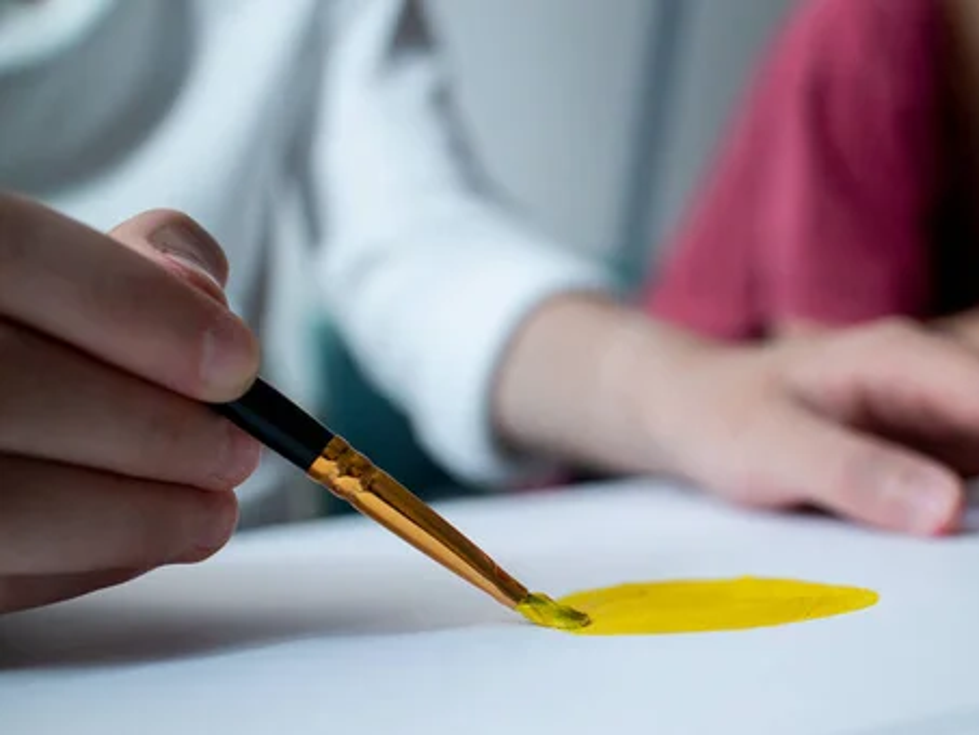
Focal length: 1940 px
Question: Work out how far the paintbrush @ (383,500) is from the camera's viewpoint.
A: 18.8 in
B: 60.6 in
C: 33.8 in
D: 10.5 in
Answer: D

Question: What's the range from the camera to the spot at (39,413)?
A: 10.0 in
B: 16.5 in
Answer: A

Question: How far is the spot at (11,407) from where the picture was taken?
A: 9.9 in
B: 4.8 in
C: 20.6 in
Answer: A

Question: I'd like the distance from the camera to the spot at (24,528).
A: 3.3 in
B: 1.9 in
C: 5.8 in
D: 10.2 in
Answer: D

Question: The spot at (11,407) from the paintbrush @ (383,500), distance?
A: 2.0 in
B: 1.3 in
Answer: A

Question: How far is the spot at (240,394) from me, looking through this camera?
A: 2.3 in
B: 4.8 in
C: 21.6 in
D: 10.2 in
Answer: D

